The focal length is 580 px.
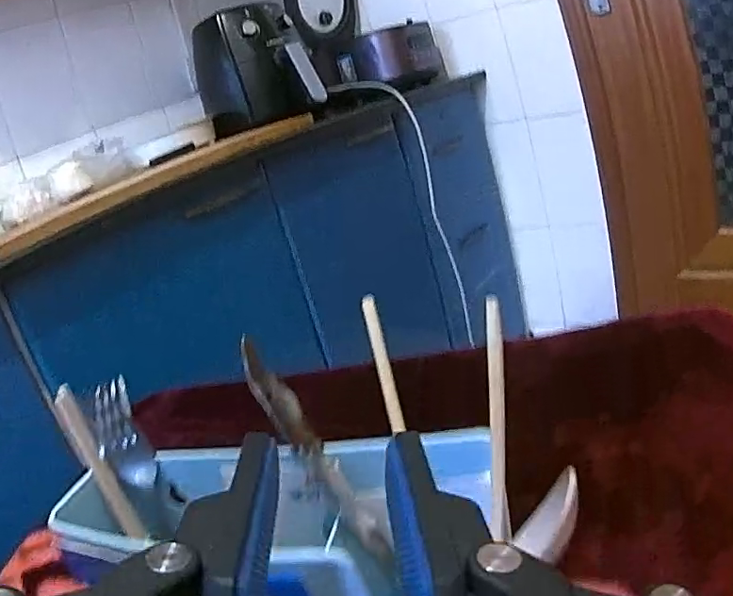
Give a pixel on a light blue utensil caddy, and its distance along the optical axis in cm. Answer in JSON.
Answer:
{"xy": [87, 536], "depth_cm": 19.8}

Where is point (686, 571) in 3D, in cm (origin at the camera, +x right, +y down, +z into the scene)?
(16.1, 13.3, 23.1)

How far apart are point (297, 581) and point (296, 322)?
82.6 cm

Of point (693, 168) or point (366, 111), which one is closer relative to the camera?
point (366, 111)

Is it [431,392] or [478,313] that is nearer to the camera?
[431,392]

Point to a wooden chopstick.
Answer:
(383,366)

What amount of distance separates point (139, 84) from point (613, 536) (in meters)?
1.35

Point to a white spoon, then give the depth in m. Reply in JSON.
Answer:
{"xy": [548, 512], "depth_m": 0.167}

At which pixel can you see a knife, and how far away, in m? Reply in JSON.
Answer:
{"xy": [275, 394], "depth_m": 0.222}

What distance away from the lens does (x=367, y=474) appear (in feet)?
0.76

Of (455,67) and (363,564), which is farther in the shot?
(455,67)

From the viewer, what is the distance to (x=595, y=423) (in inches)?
14.09

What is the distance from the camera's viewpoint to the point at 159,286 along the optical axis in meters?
0.78

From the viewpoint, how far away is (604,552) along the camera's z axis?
262 mm

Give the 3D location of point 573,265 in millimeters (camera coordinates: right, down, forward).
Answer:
(570, -89, 1521)

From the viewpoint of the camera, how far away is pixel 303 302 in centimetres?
99.6

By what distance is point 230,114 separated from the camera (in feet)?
3.84

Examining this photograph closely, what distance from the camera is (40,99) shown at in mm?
1065

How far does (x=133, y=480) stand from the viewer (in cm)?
26.0

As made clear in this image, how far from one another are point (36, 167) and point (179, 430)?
34.64 inches

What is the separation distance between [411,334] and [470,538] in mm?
1159
